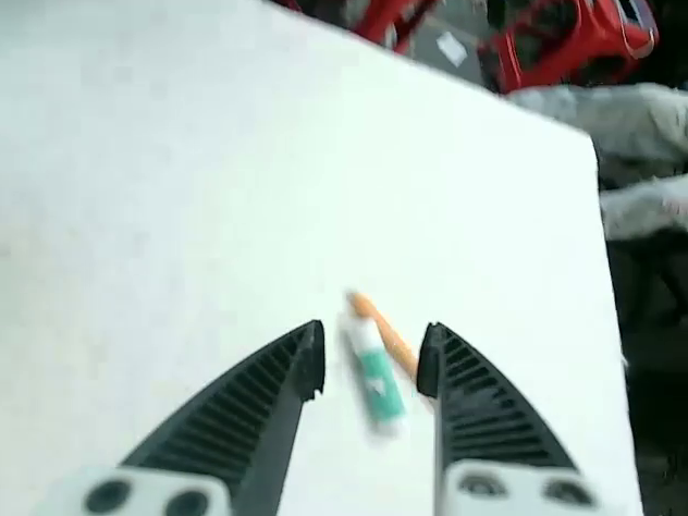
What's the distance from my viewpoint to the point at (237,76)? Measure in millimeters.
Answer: 369mm
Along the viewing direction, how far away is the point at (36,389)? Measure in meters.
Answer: 0.257m
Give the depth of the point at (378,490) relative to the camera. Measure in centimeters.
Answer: 33.0cm
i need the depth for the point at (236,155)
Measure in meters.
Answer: 0.350m
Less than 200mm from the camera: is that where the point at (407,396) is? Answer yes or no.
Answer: no
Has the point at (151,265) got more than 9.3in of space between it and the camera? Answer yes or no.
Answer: yes
